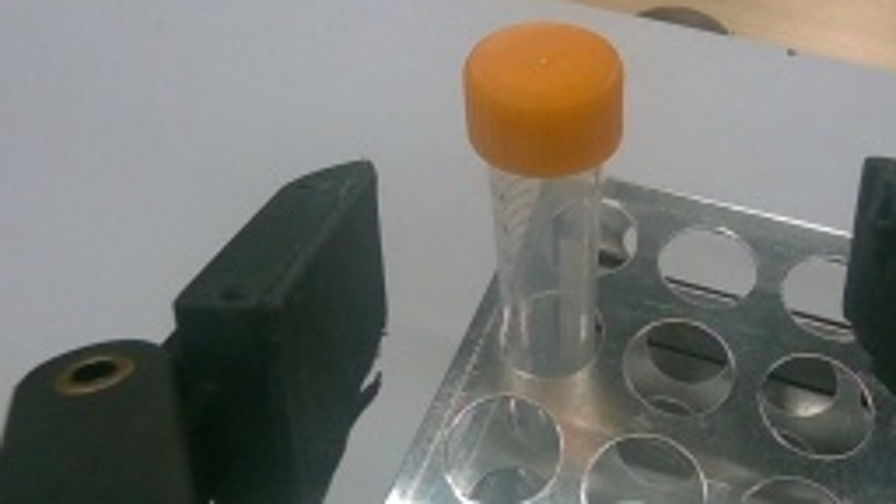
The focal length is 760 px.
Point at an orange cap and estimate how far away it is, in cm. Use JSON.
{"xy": [544, 71], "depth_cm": 9.5}
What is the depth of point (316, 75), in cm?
28.9
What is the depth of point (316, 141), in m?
0.267
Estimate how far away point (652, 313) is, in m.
0.140
